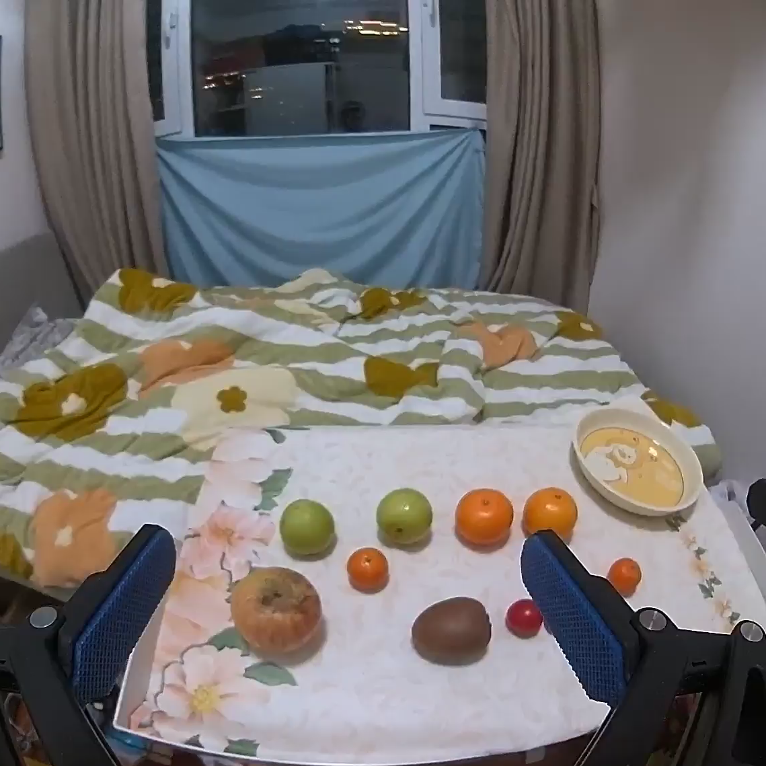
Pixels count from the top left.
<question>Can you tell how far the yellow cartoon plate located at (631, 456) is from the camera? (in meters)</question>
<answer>The yellow cartoon plate located at (631, 456) sits about 0.463 m away.</answer>
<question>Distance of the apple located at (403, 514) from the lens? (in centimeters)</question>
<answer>About 37.1 cm.</answer>
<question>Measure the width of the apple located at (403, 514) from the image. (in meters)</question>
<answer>Close to 0.053 m.</answer>
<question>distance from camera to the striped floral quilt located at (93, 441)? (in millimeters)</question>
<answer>Looks like 806 mm.</answer>
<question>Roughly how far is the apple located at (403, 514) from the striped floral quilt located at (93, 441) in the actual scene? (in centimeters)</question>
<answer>About 76.5 cm apart.</answer>
